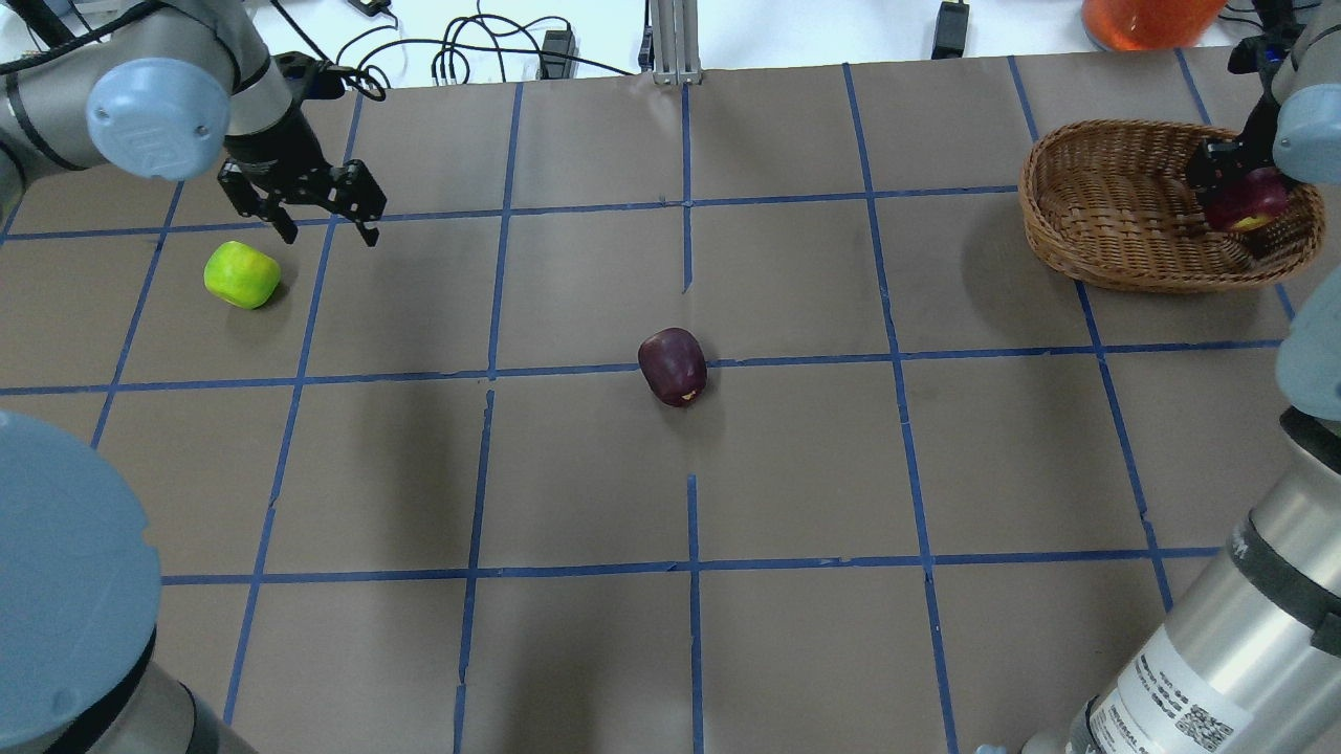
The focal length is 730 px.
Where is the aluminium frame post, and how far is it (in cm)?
(674, 23), 97.2 cm
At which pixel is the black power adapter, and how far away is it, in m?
(949, 37), 1.152 m
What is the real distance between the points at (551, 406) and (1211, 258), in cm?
81.4
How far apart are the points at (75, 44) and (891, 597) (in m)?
0.815
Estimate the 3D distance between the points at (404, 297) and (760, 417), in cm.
48.1
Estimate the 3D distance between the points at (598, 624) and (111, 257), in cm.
84.0
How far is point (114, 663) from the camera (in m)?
0.265
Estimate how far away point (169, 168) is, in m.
0.508
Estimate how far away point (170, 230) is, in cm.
101.2
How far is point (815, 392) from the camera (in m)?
0.862
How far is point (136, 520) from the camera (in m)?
0.296
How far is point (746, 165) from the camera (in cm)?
100.0
